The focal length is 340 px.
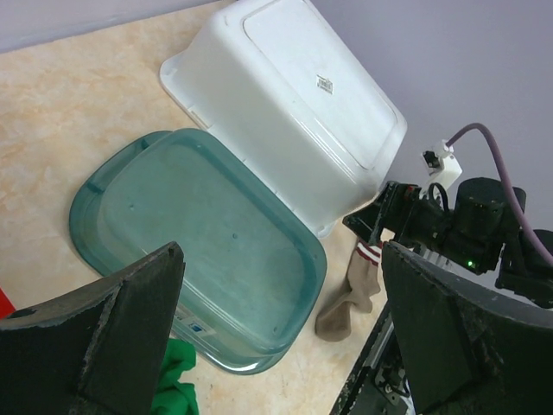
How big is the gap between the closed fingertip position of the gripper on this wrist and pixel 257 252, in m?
0.325

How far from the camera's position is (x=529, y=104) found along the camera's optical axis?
593 mm

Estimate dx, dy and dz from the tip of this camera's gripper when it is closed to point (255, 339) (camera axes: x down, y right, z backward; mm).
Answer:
(144, -33, -270)

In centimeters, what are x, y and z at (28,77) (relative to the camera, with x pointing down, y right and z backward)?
(-17.4, -33.6, -44.4)

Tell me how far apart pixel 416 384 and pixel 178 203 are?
37.1 cm

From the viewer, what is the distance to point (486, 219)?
0.390 metres

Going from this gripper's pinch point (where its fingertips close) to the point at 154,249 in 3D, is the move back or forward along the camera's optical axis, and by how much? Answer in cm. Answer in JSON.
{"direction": "forward", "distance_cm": 24.3}

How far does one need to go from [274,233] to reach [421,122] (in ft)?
1.427

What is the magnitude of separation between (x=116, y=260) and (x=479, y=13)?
683mm

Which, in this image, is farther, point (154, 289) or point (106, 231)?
point (106, 231)

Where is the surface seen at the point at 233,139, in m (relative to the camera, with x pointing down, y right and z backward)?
(-0.120, -0.082, -0.591)

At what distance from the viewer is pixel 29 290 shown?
375 millimetres

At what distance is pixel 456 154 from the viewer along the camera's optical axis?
0.708 m

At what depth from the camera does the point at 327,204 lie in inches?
23.25

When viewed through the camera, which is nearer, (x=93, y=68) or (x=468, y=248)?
(x=468, y=248)

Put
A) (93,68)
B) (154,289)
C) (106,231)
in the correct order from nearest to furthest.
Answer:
(154,289) → (106,231) → (93,68)

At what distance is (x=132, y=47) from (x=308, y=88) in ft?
0.971

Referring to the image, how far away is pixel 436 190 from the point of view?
1.589 ft

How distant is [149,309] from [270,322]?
13.75 inches

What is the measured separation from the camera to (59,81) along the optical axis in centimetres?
46.4

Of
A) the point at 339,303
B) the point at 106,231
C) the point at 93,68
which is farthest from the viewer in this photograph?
the point at 339,303

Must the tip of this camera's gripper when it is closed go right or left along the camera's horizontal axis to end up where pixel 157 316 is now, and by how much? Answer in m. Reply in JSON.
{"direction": "left", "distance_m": 0.044}

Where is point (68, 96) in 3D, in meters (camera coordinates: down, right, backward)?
(-0.156, -0.296, -0.466)

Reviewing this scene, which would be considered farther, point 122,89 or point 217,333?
point 122,89

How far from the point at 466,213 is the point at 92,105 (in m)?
0.522

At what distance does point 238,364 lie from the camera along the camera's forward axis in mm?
472

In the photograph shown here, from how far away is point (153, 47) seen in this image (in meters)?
0.570
